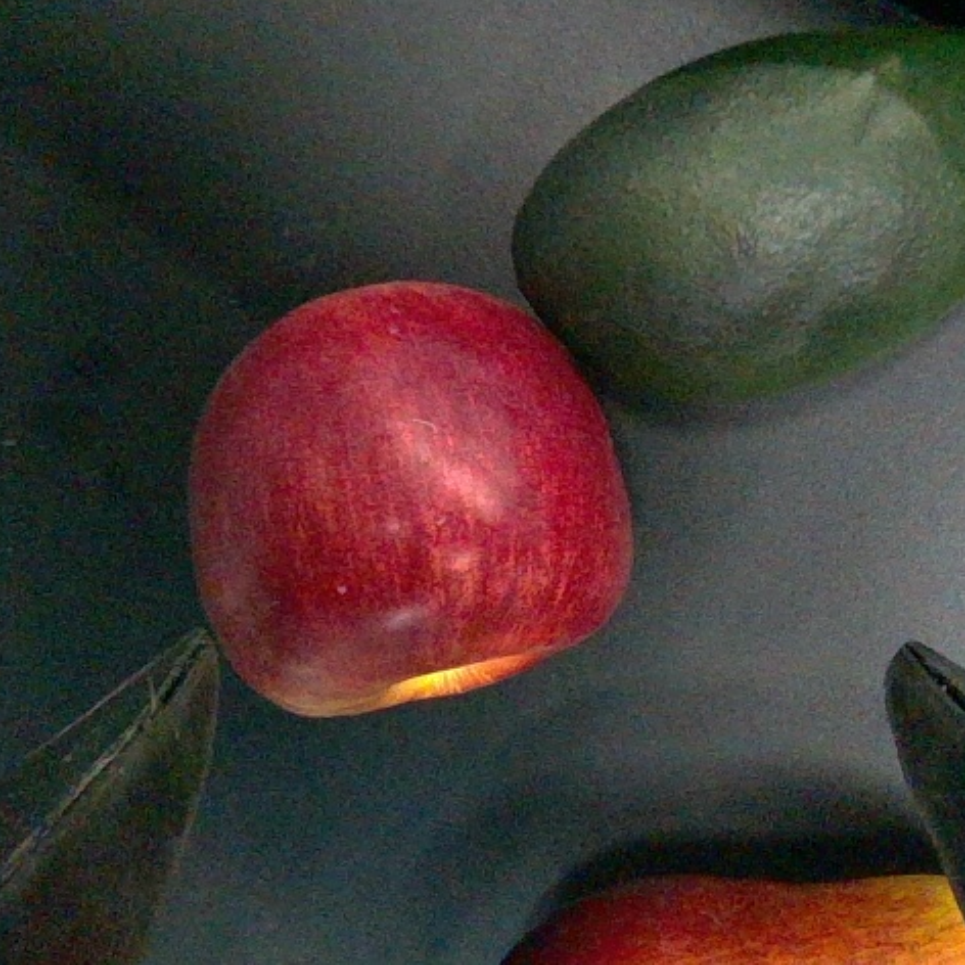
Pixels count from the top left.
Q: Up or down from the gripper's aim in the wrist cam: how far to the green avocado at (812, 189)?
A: up by 48 mm
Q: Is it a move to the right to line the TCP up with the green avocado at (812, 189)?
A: yes
